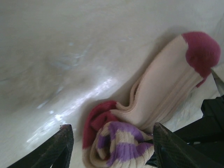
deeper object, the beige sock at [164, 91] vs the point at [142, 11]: the beige sock at [164, 91]
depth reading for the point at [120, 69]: 5.4 inches
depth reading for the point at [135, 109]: 5.9 inches
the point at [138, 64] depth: 5.7 inches
